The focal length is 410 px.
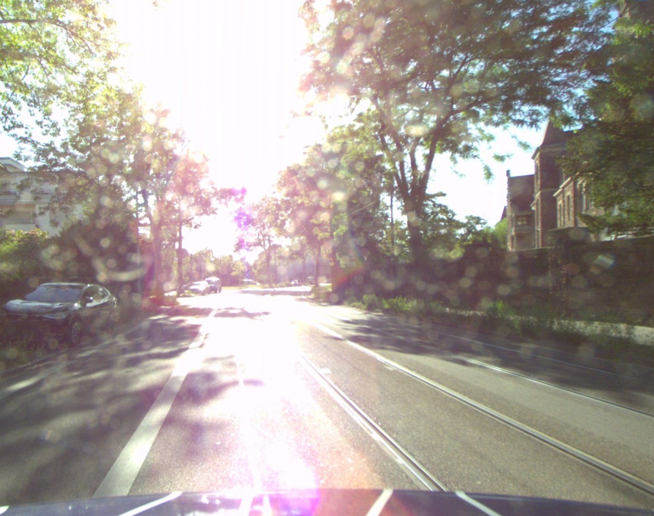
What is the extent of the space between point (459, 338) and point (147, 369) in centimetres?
848

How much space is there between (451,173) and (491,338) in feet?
34.6

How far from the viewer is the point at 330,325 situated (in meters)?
15.0

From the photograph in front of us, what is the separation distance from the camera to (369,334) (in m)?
12.7

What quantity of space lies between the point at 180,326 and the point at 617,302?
43.5 ft

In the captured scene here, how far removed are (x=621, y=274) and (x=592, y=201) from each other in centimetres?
909

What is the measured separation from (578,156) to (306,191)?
56.5 feet

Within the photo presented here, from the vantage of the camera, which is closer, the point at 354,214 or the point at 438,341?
the point at 438,341

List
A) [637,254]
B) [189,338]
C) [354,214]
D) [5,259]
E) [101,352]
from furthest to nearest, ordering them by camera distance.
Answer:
[354,214] > [5,259] > [637,254] > [189,338] > [101,352]

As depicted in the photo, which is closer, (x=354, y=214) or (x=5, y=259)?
(x=5, y=259)

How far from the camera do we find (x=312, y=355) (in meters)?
8.90

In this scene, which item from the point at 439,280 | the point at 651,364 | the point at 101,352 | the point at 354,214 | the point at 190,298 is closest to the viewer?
the point at 651,364

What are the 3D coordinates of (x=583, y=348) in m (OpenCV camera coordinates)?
(5.03, 1.89, 9.41)

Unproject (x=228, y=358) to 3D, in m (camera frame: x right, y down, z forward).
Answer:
(-2.19, 2.17, 8.52)

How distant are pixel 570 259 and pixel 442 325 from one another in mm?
4170

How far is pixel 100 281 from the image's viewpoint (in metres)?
25.4

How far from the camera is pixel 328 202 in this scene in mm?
28121

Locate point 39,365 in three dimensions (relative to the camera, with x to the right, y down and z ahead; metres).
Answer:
(-5.96, 2.20, 7.40)

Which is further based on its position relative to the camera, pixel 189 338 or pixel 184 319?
pixel 184 319

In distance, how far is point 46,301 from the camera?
9.43 m

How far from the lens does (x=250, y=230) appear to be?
2918 inches

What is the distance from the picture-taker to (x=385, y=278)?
2861cm

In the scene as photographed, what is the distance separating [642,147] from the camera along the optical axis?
1547 cm
